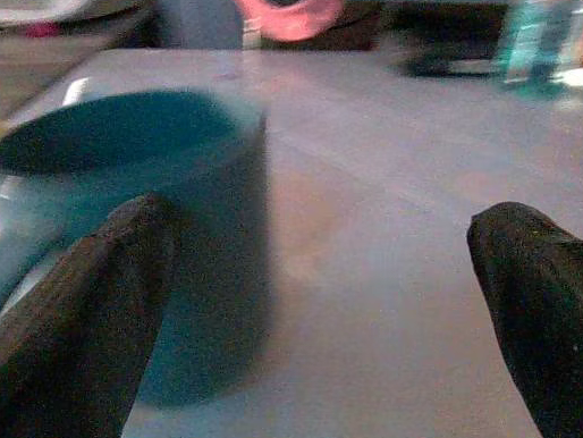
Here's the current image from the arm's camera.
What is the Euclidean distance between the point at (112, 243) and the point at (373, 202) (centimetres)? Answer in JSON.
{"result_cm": 22.1}
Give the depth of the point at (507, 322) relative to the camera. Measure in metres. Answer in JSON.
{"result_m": 0.084}
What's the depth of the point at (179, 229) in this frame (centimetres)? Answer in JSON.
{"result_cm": 10.3}
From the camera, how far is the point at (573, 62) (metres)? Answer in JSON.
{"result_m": 0.438}
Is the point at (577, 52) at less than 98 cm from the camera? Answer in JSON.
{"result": true}
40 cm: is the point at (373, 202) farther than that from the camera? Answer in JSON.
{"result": false}
